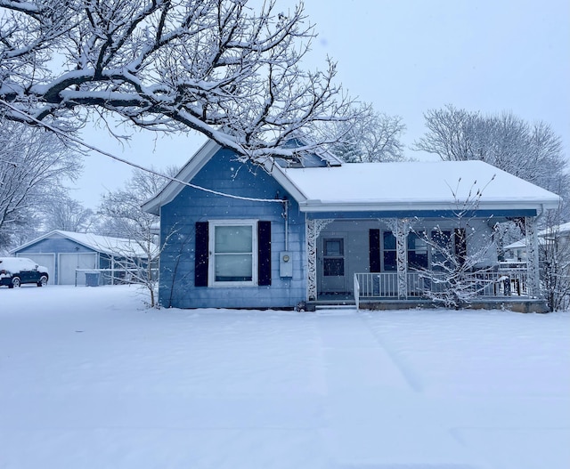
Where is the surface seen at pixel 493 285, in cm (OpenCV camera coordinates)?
(584, 142, 1106)

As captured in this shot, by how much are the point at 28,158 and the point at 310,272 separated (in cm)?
1674

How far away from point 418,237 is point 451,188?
2151 mm

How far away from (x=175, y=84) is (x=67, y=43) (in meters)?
2.68

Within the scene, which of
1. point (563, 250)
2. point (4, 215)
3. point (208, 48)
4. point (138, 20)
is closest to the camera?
point (138, 20)

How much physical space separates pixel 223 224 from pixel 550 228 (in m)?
8.43

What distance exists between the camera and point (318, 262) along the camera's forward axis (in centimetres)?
1345

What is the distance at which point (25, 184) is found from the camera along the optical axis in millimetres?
20141

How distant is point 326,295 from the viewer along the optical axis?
41.1ft

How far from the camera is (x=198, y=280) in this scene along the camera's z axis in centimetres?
1027

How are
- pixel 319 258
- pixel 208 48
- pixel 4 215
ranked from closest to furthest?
pixel 208 48, pixel 319 258, pixel 4 215

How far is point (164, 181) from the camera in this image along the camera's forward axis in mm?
37000

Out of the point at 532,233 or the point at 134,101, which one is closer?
the point at 134,101

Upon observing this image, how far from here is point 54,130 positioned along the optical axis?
500 cm

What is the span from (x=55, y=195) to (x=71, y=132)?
751 inches

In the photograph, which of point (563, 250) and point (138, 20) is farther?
point (563, 250)

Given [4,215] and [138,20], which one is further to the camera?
[4,215]

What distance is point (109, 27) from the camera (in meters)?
5.78

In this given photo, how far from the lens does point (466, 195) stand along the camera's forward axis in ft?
34.5

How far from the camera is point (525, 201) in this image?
9.98 meters

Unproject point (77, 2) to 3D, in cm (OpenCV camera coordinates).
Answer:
(-342, -384, 654)

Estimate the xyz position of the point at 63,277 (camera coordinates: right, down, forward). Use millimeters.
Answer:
(-15486, 2991, 27672)

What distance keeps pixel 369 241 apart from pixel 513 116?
74.8 ft
